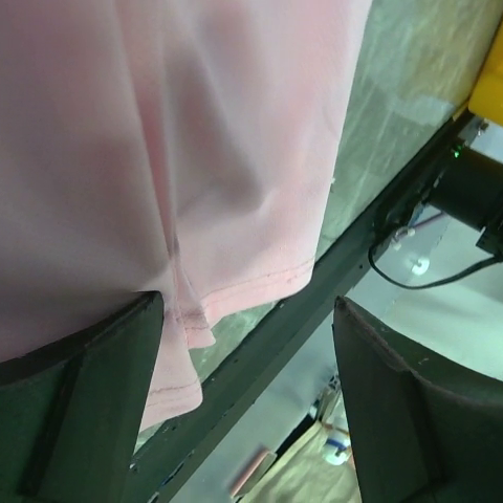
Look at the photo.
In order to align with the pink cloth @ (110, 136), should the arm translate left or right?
Left
